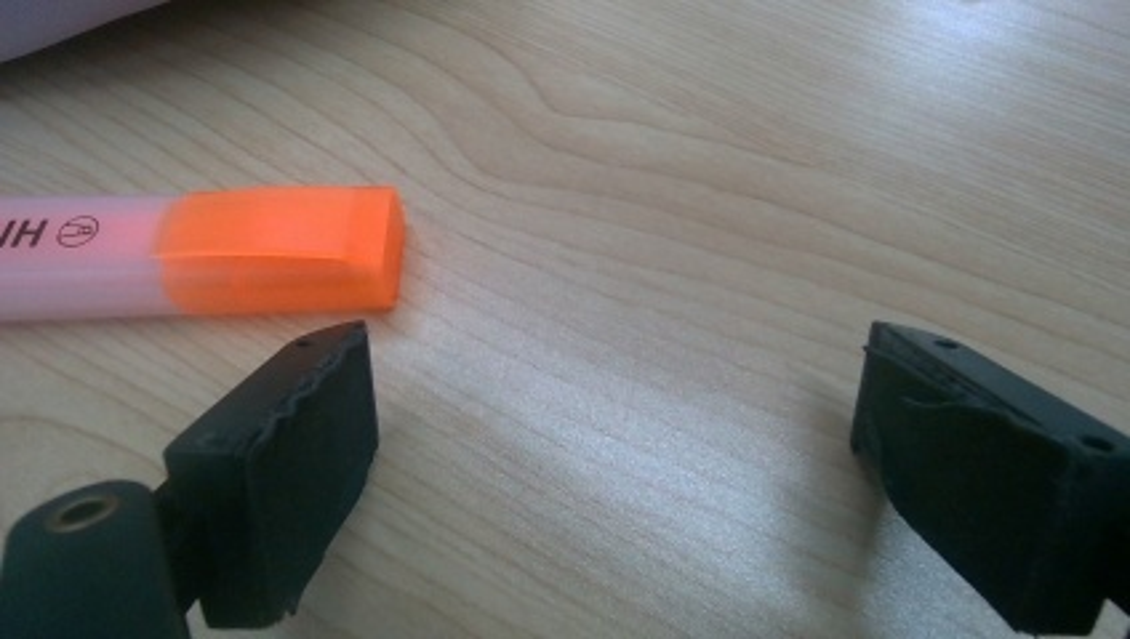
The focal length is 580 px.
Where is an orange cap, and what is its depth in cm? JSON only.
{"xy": [291, 246], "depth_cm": 10.3}
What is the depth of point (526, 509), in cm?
9.6
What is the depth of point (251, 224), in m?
0.105
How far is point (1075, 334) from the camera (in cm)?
11.1
